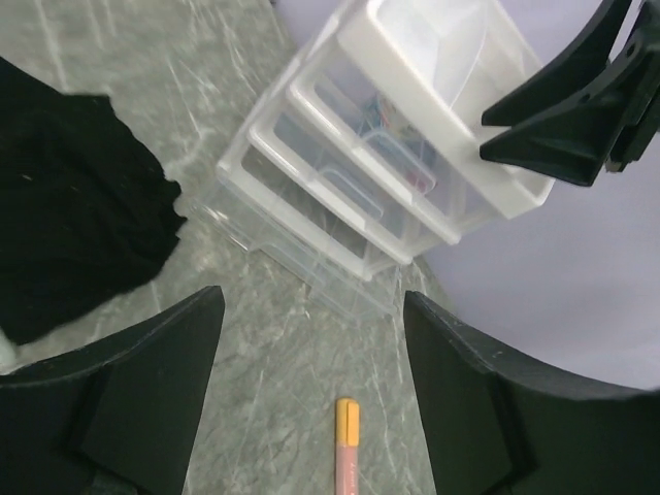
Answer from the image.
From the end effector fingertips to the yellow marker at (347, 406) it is 298mm.
